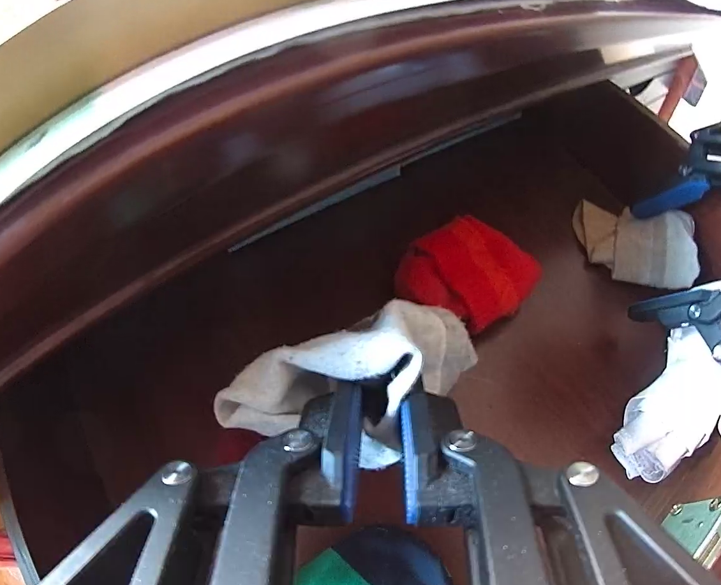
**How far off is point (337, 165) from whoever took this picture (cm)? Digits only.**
11.1

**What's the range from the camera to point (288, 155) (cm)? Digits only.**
9.5

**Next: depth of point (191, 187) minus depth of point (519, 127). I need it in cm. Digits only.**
-18.8

